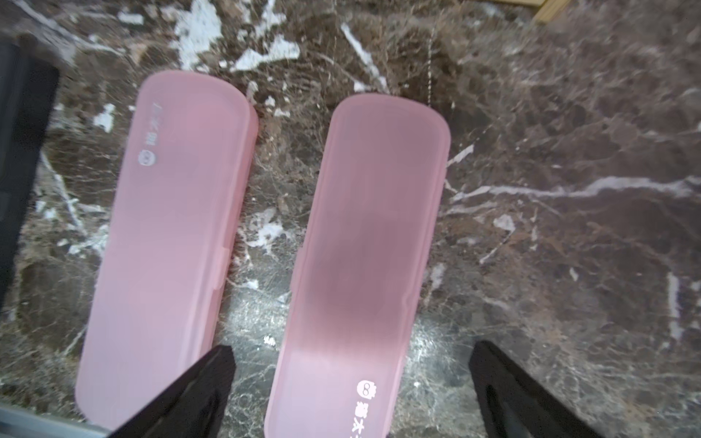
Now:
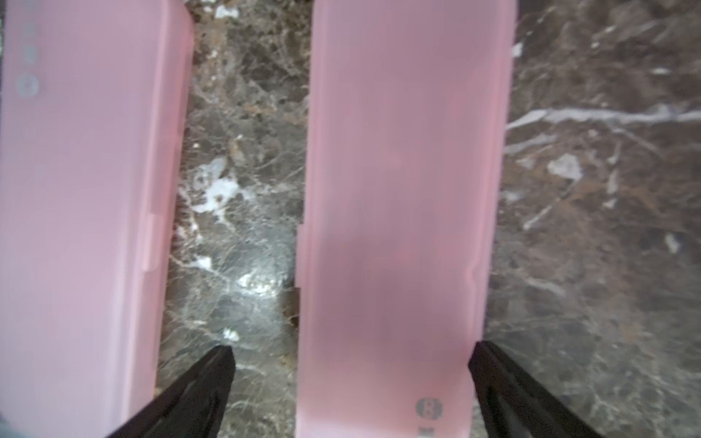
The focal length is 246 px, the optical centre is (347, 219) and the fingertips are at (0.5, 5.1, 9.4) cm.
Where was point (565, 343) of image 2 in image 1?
[511, 344]
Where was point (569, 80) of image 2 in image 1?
[503, 168]
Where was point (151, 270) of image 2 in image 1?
[217, 289]
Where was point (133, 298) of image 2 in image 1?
[202, 310]
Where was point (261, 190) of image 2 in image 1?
[299, 232]
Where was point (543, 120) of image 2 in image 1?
[489, 192]
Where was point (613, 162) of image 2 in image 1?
[534, 220]
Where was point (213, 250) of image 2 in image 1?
[260, 274]
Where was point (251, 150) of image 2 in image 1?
[294, 204]
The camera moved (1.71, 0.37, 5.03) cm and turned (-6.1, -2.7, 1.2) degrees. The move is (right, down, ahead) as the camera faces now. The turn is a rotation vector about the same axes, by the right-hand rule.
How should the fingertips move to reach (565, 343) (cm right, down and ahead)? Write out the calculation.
Same point in image 1: (511, 344)
Lens distortion: small
Corrected for the turn = (511, 344) rotated by (6.1, 2.7, -1.2) degrees = (522, 313)
Disparity in x = 522 - 565 = -43 px
Pixels from centre = 522 - 347 = 175 px
Depth = (focal length × move right - pixels from centre × move ahead) / disparity = (246 × 1.71 - 175 × 5.03) / (-43) = (420.66 - 880.25) / (-43) = -459.59 / (-43) = 10.7 cm
Right of the camera ≈ 9.5 cm
Down from the camera ≈ 5.0 cm
From the fingertips = (right, down, depth) - fingertips = (9.5, 5.0, 10.7) - (0.5, 5.1, 9.4) = (9.0, -0.1, 1.3) cm
If I closed now, would that point be between the fingertips? no
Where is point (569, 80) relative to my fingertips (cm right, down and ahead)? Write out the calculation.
Same point in image 1: (503, 168)
Lens distortion: small
Corrected for the turn = (503, 168) rotated by (6.1, 2.7, -1.2) degrees = (523, 134)
Disparity in y = 134 - 80 = 54 px
Pixels from centre = 134 - 219 = -85 px
Depth = (focal length × move down - pixels from centre × move ahead) / disparity = (246 × 0.37 - (-85) × 5.03) / 54 = (91.02 - (-427.55)) / 54 = 518.57 / 54 = 9.6 cm
Right of the camera ≈ 8.7 cm
Down from the camera ≈ -5.1 cm
From the fingertips = (right, down, depth) - fingertips = (8.7, -5.1, 9.6) - (0.5, 5.1, 9.4) = (8.2, -10.2, 0.2) cm
If I closed now, would that point be between the fingertips? no
